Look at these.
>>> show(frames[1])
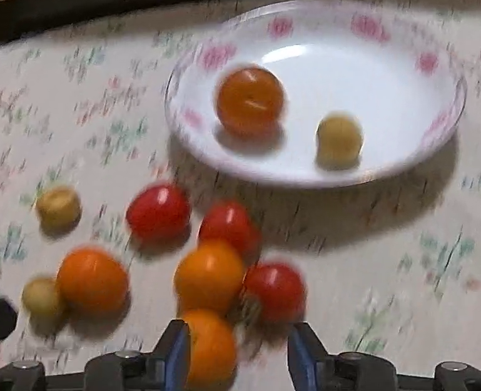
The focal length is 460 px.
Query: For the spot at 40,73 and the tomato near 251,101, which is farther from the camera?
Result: spot at 40,73
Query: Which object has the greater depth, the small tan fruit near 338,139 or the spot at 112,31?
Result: spot at 112,31
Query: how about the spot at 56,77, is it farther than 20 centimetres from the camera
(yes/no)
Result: Yes.
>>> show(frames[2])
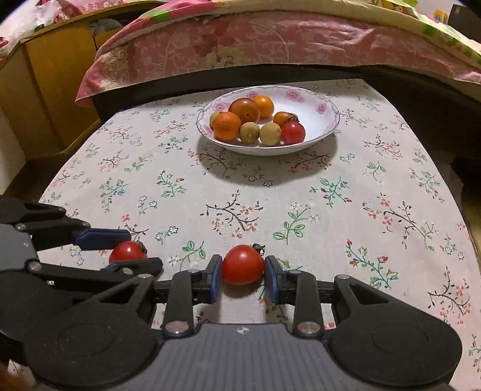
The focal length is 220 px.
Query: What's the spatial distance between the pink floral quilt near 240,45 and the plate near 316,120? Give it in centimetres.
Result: 21.7
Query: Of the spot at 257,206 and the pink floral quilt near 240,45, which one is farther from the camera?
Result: pink floral quilt near 240,45
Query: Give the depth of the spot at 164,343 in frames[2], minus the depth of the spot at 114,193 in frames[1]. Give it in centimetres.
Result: -23.3
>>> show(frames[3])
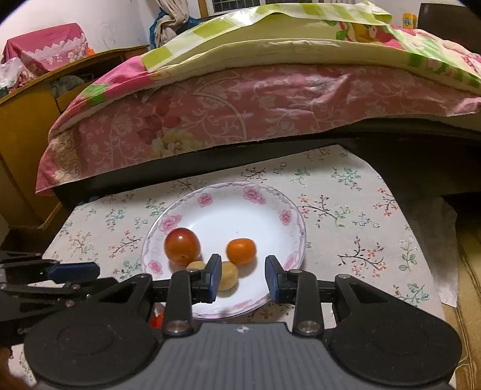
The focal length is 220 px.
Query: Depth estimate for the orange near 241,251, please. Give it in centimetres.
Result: 22.0
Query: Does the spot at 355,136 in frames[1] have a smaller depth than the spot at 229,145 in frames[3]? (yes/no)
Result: Yes.
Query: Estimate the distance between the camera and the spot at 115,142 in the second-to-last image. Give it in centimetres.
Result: 33.3
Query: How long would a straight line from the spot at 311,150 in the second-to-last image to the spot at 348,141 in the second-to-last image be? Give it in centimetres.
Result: 5.8
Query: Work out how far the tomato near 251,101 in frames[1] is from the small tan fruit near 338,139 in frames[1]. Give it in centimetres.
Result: 5.4
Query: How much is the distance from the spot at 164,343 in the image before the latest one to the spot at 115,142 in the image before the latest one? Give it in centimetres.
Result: 37.5
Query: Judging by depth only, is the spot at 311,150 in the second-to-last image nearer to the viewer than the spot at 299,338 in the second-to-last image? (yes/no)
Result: No.
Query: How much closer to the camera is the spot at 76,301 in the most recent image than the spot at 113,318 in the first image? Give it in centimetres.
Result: 10.6
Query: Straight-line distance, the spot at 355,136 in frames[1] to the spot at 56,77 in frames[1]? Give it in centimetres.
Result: 27.3
